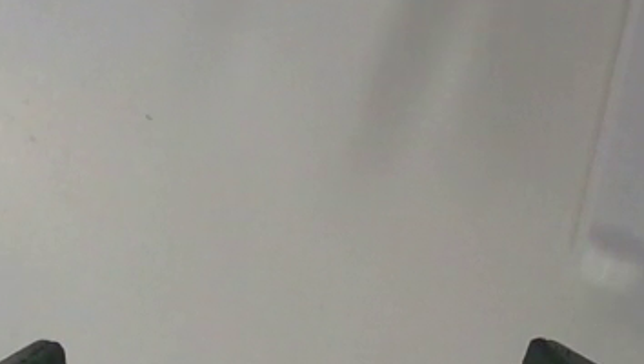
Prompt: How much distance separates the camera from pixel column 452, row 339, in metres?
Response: 0.338 m from the camera.

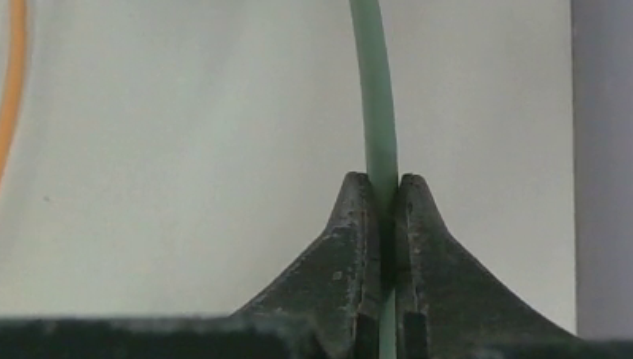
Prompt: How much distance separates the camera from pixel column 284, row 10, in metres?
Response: 0.422 m from the camera.

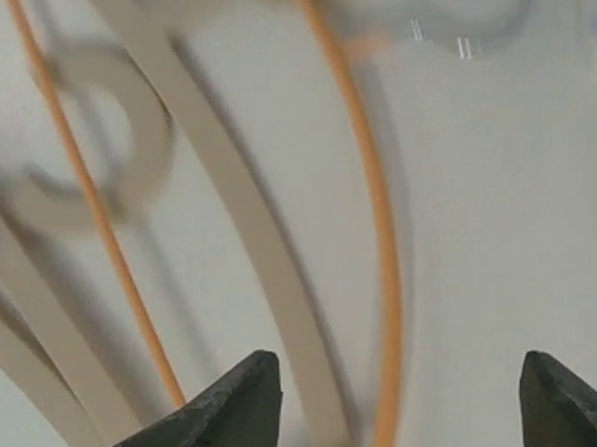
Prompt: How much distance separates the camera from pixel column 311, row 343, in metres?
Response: 0.288 m from the camera.

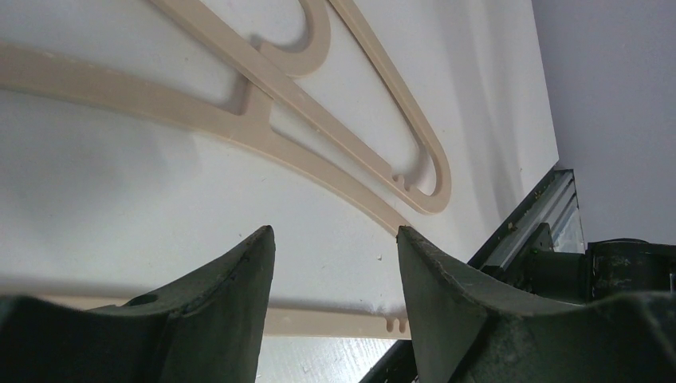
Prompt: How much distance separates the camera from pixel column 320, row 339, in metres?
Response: 0.223 m from the camera.

